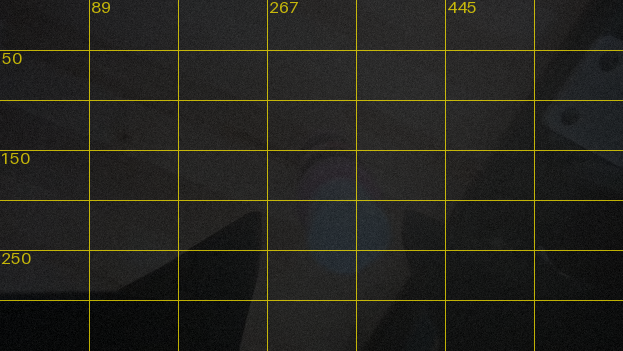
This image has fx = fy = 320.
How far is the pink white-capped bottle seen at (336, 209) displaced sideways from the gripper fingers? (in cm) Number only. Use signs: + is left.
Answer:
0.3
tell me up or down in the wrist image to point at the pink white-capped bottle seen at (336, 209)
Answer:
up
